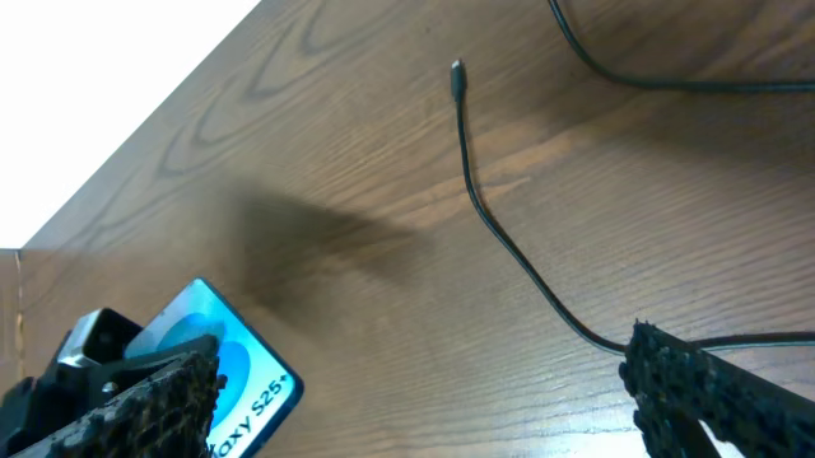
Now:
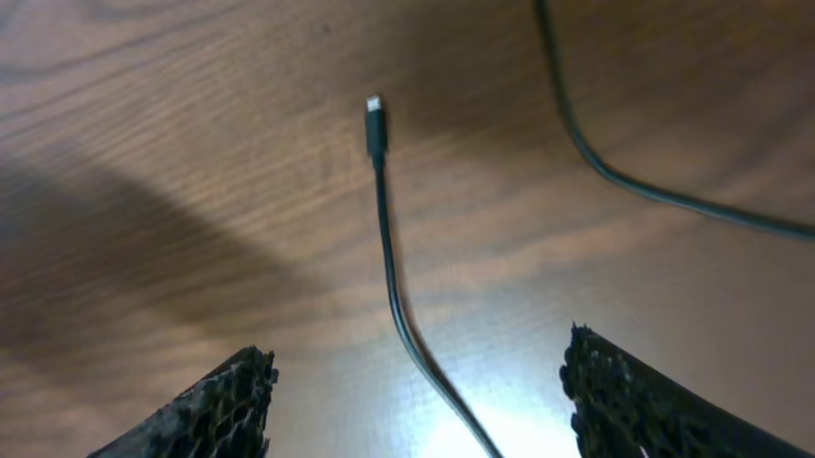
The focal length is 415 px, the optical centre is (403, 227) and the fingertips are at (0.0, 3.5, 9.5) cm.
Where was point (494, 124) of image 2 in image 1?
[531, 61]
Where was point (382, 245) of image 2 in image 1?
[462, 150]
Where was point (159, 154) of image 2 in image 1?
[336, 121]
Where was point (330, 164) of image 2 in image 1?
[431, 107]
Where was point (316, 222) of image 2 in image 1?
[422, 144]
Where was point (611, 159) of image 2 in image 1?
[614, 68]
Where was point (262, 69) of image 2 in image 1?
[392, 61]
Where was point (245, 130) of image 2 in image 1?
[382, 98]
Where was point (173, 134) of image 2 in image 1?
[343, 108]
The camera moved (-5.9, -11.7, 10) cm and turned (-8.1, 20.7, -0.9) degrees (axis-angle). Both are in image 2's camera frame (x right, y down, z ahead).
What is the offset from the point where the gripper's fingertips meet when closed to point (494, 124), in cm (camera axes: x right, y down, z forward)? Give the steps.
Same point in image 1: (531, 61)
Lens distortion: small
Corrected for the turn = (531, 61) rotated by (8.1, -20.7, 0.9) degrees = (383, -1)
Disparity in y = -1 - 124 = -125 px
Pixels from centre = -1 - 227 = -228 px
Depth = (focal length * move down - pixels from centre * move ahead) / disparity = (415 * (-11.7) - (-228) * 10) / (-125) = (-4855.5 - (-2280)) / (-125) = -2575.5 / (-125) = 20.6 cm
Right of the camera = (x - centre x) * depth / focal length = (494 - 403) * 20.6 / 415 = 4.5 cm
Down from the camera = (y - centre y) * depth / focal length = (124 - 227) * 20.6 / 415 = -5.1 cm
From the fingertips = (right, down, depth) - fingertips = (4.5, -5.1, 20.6) - (0.0, 3.5, 9.5) = (4.5, -8.6, 11.1) cm
Would the fingertips close on that exact spot? no
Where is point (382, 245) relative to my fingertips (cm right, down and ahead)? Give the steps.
Same point in image 1: (462, 150)
Lens distortion: small
Corrected for the turn = (462, 150) rotated by (8.1, -20.7, 0.9) degrees = (311, 85)
Disparity in y = 85 - 245 = -160 px
Pixels from centre = 85 - 227 = -142 px
Depth = (focal length * move down - pixels from centre * move ahead) / disparity = (415 * (-11.7) - (-142) * 10) / (-160) = (-4855.5 - (-1420)) / (-160) = -3435.5 / (-160) = 21.5 cm
Right of the camera = (x - centre x) * depth / focal length = (382 - 403) * 21.5 / 415 = -1.1 cm
Down from the camera = (y - centre y) * depth / focal length = (245 - 227) * 21.5 / 415 = 0.9 cm
From the fingertips = (right, down, depth) - fingertips = (-1.1, 0.9, 21.5) - (0.0, 3.5, 9.5) = (-1.1, -2.6, 12.0) cm
Would the fingertips close on that exact spot? no
